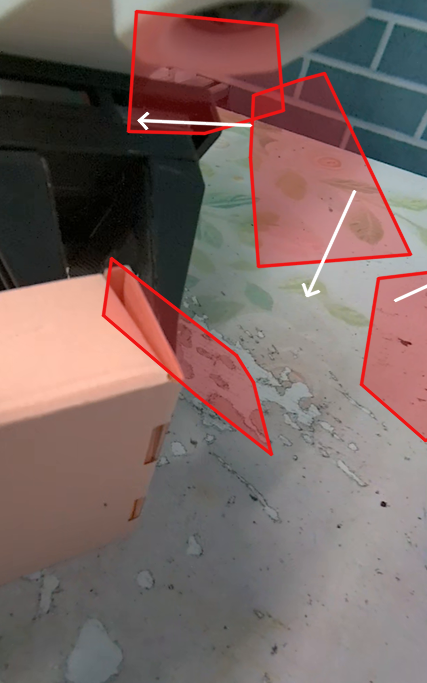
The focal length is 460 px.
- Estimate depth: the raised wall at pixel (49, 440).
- 10.0 cm
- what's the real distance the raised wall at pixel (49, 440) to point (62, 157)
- 7.9 cm
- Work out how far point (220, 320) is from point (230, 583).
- 15.8 cm
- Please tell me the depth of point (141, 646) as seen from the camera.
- 14.4 cm
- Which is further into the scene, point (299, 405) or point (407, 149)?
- Point (407, 149)
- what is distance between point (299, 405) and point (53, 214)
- 16.0 cm
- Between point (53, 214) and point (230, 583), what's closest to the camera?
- Point (53, 214)
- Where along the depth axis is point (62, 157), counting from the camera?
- 13.3 cm
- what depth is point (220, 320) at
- 28.6 cm
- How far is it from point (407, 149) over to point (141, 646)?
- 53.3 cm
